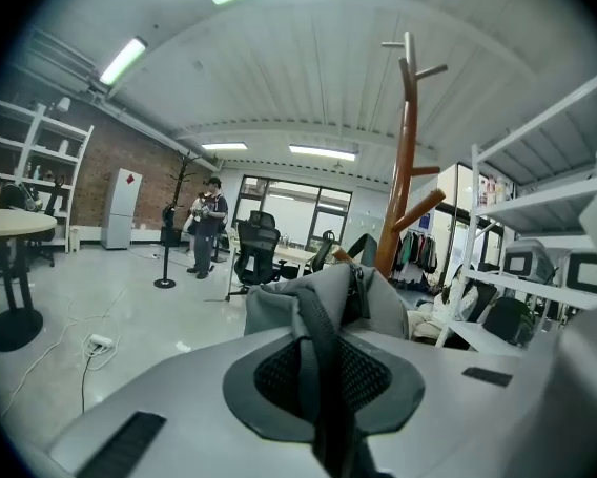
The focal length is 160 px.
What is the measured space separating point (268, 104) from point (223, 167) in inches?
127.11

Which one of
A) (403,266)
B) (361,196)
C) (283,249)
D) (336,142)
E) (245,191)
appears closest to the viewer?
(283,249)

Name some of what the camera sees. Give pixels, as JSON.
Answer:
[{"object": "bag strap", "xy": [309, 316]}]

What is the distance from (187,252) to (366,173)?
4740 millimetres

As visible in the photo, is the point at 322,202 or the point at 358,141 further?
the point at 322,202

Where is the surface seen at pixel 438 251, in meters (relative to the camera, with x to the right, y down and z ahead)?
(4.007, 0.311, 3.548)

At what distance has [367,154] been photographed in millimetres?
2803

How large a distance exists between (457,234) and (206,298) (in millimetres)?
6218

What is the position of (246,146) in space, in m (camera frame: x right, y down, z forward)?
(-1.071, -1.868, 2.948)

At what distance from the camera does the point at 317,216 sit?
426.4cm

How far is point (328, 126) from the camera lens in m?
2.259

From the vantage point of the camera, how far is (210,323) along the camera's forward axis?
1.292 m

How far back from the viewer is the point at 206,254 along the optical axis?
7.985 feet

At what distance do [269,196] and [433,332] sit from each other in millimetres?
4577

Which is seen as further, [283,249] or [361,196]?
[361,196]

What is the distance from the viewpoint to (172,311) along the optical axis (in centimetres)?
126.0

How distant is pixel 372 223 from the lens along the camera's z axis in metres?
3.392

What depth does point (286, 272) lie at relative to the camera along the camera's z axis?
1.952 meters
